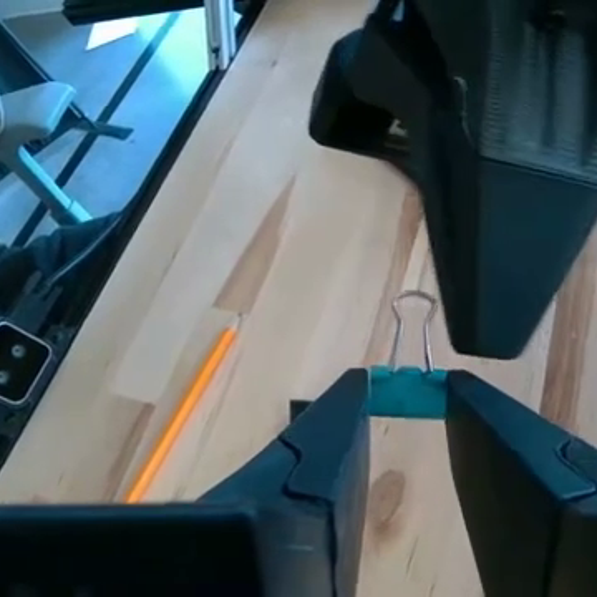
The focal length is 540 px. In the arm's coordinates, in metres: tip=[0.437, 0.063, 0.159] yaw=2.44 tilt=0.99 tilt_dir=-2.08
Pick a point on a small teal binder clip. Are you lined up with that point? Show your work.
Small teal binder clip: pixel (405, 393)
Where the gripper would land if lowered vertically: (414, 390)
Offset right in the image ≈ -0.001 m
Offset up in the image ≈ -0.002 m
Image right, in the arm's axes = (cos(yaw), sin(yaw)) = (cos(2.44), sin(2.44)) = (-0.764, 0.645)
Image up, in the arm's axes = (-sin(yaw), cos(yaw)) = (-0.645, -0.764)
Move = offset right · image right + offset up · image up = -0.001 · (-0.764, 0.645) + (-0.002) · (-0.645, -0.764) = (0.002, 0.001) m
New position = tip + move = (0.437, 0.063) + (0.002, 0.001) = (0.439, 0.064) m
Length of the move = √(0.002² + 0.001²) = 0.002 m
Lined up (within 0.02 m)? 0.002 < 0.02, so yes
